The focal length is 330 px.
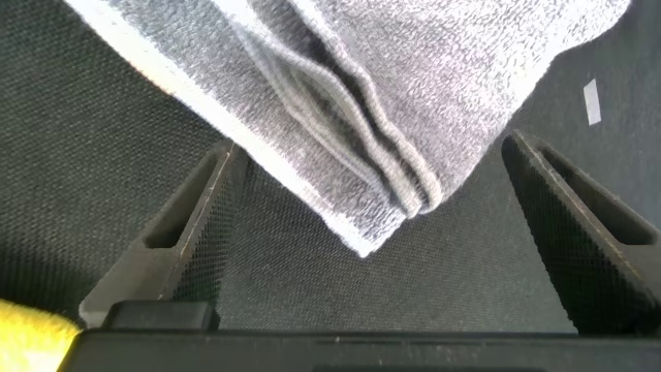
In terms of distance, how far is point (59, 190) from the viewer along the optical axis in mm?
98

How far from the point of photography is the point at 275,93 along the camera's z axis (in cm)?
10.9

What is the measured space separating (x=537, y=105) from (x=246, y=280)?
0.18 m

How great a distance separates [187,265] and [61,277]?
5.7cm

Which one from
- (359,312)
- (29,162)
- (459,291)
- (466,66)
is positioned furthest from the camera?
(459,291)

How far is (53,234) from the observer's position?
9.9 cm

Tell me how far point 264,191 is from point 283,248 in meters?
0.02

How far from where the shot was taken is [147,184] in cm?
10.7

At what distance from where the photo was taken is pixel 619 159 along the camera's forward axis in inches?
9.26

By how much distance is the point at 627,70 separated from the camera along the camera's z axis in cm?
22.3

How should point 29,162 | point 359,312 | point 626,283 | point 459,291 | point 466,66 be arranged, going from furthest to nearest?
point 459,291 → point 359,312 → point 466,66 → point 29,162 → point 626,283

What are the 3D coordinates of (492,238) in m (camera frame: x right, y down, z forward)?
(0.094, 0.030, 0.186)

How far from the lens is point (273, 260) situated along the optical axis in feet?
0.42

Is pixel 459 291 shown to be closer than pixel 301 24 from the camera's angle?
No

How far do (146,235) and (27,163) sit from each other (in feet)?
0.15

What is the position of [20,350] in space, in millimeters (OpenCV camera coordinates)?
(-85, 46, 92)

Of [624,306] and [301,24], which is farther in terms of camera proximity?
[301,24]

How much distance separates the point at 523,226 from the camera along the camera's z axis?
198 mm

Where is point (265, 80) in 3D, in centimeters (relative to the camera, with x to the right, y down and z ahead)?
(-1.9, -3.4, 10.8)

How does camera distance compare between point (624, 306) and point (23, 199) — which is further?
point (23, 199)

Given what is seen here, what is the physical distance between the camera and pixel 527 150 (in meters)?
0.10

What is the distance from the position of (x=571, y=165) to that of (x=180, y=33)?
0.398 feet
